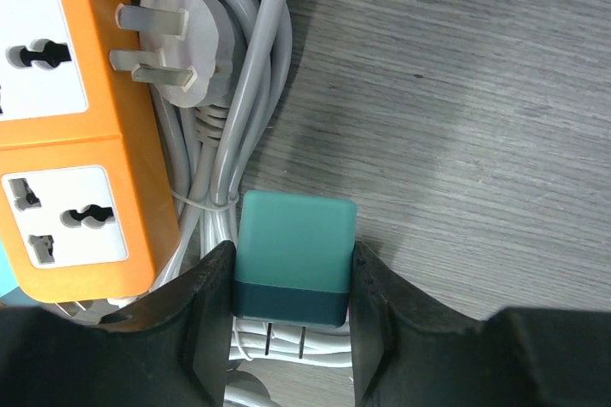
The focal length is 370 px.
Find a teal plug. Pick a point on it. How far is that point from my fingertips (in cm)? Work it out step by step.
Where the fingertips would meet: at (288, 250), depth: about 14.9 cm
Teal plug: at (295, 246), depth: about 12.4 cm
Ahead = object depth - fingertip depth = 12.4 - 14.9 = -2.5 cm
Right of the fingertips: about 0.3 cm
Down from the fingertips: about -0.4 cm
Straight-line distance = sqrt(ahead^2 + right^2 + down^2) = sqrt((-2.5)^2 + 0.3^2 + (-0.4)^2) = 2.5 cm
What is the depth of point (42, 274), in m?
0.125
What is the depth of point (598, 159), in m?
0.141
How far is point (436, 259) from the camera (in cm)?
18.3
